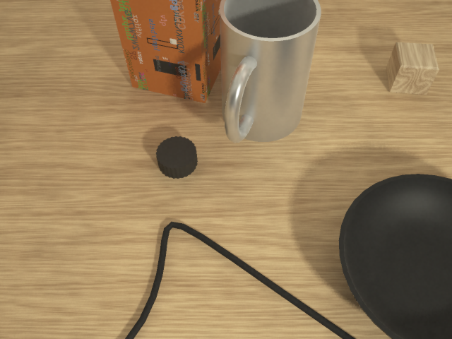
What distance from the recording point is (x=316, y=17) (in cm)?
29.0

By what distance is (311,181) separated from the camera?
0.338 m

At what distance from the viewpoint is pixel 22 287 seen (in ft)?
0.960

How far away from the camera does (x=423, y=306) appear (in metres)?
0.278

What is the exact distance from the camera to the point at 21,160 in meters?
0.353

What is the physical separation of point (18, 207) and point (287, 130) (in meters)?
0.216

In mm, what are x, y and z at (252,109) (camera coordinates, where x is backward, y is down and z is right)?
(-331, -45, 20)

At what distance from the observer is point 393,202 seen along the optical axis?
309 mm

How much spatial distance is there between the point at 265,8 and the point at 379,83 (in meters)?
0.135

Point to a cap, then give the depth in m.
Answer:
(176, 157), 0.335 m

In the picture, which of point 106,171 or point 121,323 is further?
point 106,171

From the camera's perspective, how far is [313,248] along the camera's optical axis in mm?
306

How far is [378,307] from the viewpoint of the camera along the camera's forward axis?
27.2 centimetres

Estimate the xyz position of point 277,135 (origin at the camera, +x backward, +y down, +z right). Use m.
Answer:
(-0.357, -0.027, 0.042)

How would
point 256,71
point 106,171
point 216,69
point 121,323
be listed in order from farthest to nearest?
1. point 216,69
2. point 106,171
3. point 256,71
4. point 121,323

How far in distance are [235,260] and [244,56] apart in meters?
0.137

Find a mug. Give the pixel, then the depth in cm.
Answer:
[268, 65], 29.3 cm

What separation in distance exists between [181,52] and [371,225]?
7.59 inches

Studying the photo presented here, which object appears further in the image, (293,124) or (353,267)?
(293,124)
